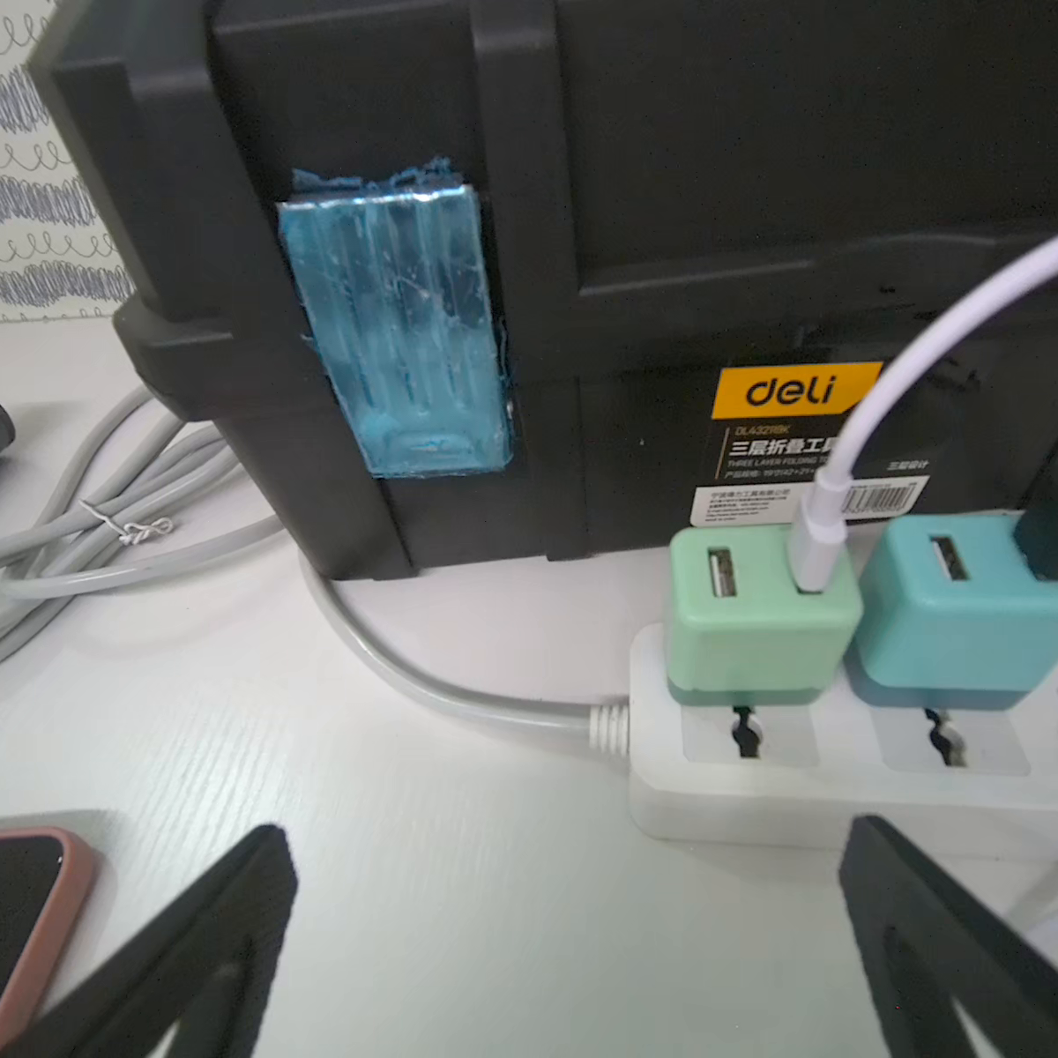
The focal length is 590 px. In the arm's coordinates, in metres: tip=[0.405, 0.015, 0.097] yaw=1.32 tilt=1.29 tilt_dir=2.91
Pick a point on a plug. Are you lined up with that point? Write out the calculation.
Plug: at (967, 622)
Where the gripper would land if lowered straight down: (588, 988)
Error right in the picture ≈ 0.087 m
Error up in the picture ≈ 0.045 m
Picture right, in the arm's axes = (cos(yaw), sin(yaw)) = (cos(1.32), sin(1.32)) = (0.248, 0.969)
Picture up, in the arm's axes = (-sin(yaw), cos(yaw)) = (-0.969, 0.248)
Move = error right × picture right + error up × picture up = 0.087 × (0.248, 0.969) + 0.045 × (-0.969, 0.248) = (-0.022, 0.095) m
New position = tip + move = (0.405, 0.015) + (-0.022, 0.095) = (0.383, 0.110) m
Distance to move = √((-0.022)² + 0.095²) = 0.098 m
Lined up (within 0.02 m)? 0.098 ≥ 0.02, so no
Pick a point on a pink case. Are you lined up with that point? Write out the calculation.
Pink case: at (26, 986)
Where the gripper would land if lowered straight down: (588, 988)
Error right in the picture ≈ -0.150 m
Error up in the picture ≈ 0.000 m
Picture right, in the arm's axes = (cos(yaw), sin(yaw)) = (cos(1.32), sin(1.32)) = (0.248, 0.969)
Picture up, in the arm's axes = (-sin(yaw), cos(yaw)) = (-0.969, 0.248)
Move = error right × picture right + error up × picture up = -0.150 × (0.248, 0.969) + 0.000 × (-0.969, 0.248) = (-0.037, -0.145) m
New position = tip + move = (0.405, 0.015) + (-0.037, -0.145) = (0.368, -0.130) m
Distance to move = √((-0.037)² + (-0.145)²) = 0.150 m
Lined up (within 0.02 m)? 0.150 ≥ 0.02, so no
